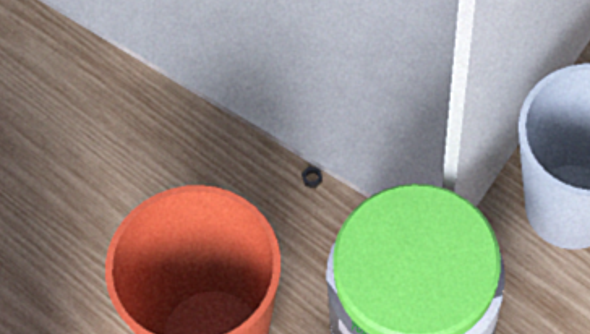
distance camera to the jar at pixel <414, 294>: 29.8 inches
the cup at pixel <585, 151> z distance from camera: 34.1 inches
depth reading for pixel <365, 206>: 30.5 inches
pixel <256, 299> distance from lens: 32.9 inches
